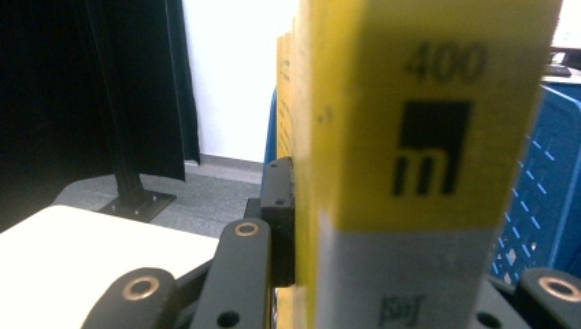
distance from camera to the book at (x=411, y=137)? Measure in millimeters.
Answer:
34mm, roughly.
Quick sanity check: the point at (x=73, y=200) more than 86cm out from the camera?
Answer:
yes
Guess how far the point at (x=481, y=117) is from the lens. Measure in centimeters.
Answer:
It's roughly 3.3cm from the lens.
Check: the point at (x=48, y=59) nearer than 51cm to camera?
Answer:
no
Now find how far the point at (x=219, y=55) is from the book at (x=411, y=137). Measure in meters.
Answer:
About 1.875m apart.
